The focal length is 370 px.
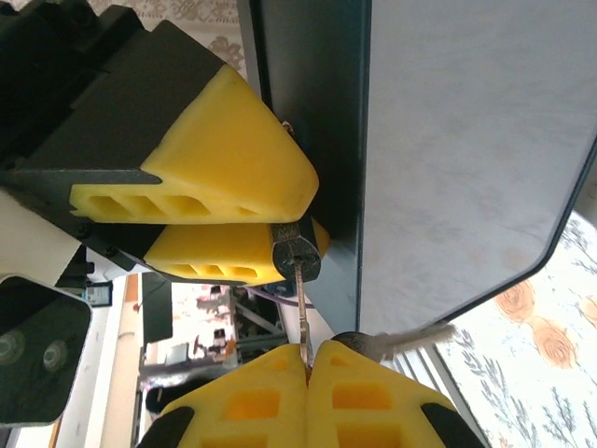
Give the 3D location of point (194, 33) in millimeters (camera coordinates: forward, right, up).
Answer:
(612, -181, 323)

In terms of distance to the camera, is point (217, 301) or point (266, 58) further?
point (217, 301)

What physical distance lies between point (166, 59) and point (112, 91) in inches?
0.61

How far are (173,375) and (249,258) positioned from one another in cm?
392.4

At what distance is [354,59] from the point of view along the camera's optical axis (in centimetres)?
8.1

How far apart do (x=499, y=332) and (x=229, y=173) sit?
0.863 feet

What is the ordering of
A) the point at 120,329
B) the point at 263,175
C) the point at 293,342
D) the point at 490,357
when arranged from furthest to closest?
1. the point at 120,329
2. the point at 293,342
3. the point at 490,357
4. the point at 263,175

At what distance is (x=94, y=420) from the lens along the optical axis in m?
3.717

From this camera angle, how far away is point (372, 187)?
0.326ft

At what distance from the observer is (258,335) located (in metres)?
3.748

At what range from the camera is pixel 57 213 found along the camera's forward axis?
0.351 feet

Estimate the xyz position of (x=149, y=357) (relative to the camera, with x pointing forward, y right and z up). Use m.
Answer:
(3.675, -1.540, -1.363)

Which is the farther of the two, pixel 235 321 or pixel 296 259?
pixel 235 321

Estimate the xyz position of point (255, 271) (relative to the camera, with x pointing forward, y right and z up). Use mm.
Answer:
(132, -17, -17)

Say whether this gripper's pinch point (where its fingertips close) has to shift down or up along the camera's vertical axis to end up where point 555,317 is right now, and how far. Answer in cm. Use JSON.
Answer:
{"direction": "down", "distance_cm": 2.2}

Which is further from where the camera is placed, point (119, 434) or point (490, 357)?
point (119, 434)

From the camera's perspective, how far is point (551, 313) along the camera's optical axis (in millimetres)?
224

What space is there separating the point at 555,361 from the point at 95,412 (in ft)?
15.188

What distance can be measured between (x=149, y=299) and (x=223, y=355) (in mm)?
2830

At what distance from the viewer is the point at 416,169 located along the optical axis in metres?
0.103

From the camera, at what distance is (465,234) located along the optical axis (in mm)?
129

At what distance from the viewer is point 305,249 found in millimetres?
97

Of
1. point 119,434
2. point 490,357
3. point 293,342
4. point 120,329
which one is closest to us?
point 490,357

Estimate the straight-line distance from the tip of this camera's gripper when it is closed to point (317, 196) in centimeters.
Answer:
5.4

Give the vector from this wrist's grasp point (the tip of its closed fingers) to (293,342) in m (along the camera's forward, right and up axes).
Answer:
(0.848, -0.022, -0.270)

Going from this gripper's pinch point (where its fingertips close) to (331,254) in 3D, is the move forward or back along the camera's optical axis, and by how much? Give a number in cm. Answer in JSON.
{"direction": "forward", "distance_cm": 3.8}
